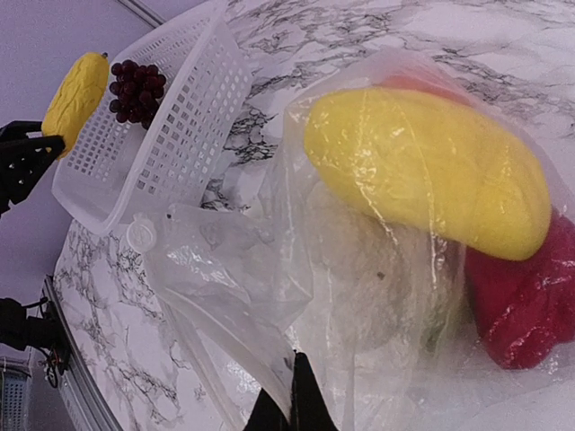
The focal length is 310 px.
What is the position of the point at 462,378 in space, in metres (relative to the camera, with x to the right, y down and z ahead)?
(0.104, 0.094, 0.137)

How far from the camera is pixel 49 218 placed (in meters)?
0.615

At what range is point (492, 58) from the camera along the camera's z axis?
0.622 feet

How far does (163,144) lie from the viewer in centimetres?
24.1

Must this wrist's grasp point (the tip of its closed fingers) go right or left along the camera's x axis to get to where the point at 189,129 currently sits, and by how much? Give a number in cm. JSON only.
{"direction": "left", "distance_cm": 8.4}

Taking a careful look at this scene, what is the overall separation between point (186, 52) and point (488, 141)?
1.246ft

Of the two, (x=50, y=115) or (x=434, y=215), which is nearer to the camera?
(x=434, y=215)

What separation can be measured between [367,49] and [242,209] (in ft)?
0.655

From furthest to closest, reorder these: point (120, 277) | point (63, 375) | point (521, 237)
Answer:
1. point (63, 375)
2. point (120, 277)
3. point (521, 237)

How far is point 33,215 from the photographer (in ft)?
1.906

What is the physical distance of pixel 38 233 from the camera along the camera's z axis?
598mm

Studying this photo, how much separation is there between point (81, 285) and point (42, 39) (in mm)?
572

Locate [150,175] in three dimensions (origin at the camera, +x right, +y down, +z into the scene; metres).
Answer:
(-0.107, -0.031, 0.239)

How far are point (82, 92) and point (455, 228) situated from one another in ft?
1.095

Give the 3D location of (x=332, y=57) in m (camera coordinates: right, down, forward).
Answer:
(0.055, -0.161, 0.290)

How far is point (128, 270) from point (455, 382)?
38.7cm

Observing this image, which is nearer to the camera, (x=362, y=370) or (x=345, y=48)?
(x=362, y=370)

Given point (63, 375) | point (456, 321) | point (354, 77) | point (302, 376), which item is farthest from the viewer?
point (63, 375)

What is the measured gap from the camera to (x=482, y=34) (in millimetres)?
200

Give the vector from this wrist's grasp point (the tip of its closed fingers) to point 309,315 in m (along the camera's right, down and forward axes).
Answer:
(0.019, 0.019, 0.111)

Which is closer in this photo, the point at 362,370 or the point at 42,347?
the point at 362,370

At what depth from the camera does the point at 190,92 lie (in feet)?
0.831

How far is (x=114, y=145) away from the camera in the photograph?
490 millimetres

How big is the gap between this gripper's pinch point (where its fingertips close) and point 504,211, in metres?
0.101

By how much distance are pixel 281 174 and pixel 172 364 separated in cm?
21.9

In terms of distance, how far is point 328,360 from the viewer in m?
0.190

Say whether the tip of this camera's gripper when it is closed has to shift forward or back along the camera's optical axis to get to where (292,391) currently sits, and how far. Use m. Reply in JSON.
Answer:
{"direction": "back", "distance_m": 0.021}
